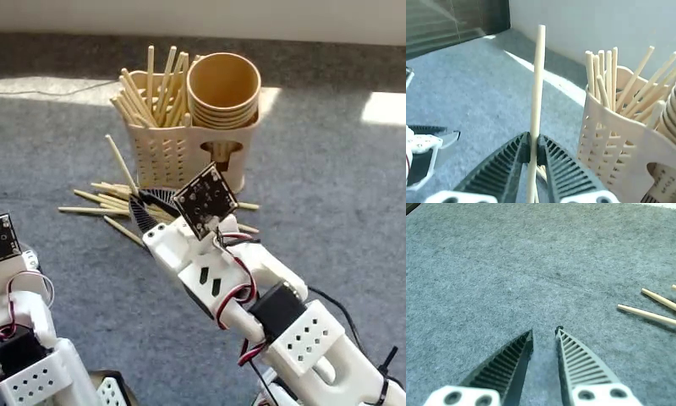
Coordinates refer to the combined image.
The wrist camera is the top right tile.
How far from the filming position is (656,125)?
0.153 metres

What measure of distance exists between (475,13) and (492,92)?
14.24 inches

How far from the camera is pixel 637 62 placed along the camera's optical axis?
1.452 ft

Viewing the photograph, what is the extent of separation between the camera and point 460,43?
2.063ft

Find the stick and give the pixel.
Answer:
[537,76]

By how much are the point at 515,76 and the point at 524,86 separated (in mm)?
52

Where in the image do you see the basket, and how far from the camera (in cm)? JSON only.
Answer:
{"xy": [625, 139], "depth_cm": 18.0}

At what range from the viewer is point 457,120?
1.222 ft

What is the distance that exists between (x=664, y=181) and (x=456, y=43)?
0.695 metres

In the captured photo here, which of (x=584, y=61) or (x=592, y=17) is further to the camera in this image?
(x=584, y=61)

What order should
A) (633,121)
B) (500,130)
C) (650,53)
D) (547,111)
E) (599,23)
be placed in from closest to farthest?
(633,121), (650,53), (500,130), (547,111), (599,23)

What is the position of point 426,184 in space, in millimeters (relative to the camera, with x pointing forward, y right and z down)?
(274, -172, 119)

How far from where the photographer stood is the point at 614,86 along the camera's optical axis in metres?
0.230

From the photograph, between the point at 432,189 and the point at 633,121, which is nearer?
the point at 633,121

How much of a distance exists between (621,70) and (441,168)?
0.295 m

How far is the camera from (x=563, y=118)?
387 millimetres

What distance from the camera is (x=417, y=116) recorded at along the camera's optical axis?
1.232 feet

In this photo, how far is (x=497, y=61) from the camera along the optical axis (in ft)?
1.814

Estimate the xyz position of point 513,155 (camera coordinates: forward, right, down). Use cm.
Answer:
(10.6, -1.8, 3.0)
